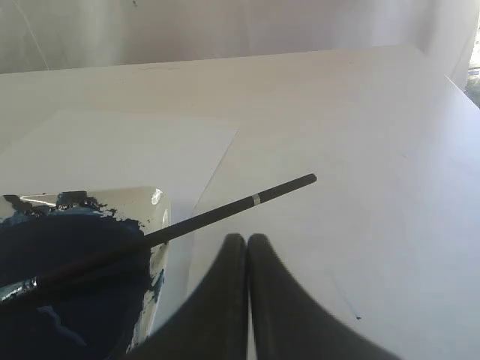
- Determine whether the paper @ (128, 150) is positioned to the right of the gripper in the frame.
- No.
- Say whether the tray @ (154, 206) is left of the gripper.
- Yes.
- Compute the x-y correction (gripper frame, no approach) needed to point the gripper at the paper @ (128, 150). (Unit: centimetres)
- 13.9 centimetres to the left, then 7.6 centimetres down.
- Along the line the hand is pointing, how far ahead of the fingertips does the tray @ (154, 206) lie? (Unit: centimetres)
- ~22.3 centimetres.
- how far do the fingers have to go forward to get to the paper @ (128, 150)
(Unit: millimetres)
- ~350 millimetres.
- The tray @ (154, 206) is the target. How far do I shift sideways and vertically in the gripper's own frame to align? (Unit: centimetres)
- 8.2 centimetres to the left, then 9.1 centimetres down.
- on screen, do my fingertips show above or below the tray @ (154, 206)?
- Below.
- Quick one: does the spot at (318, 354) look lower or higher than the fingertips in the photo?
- Lower.
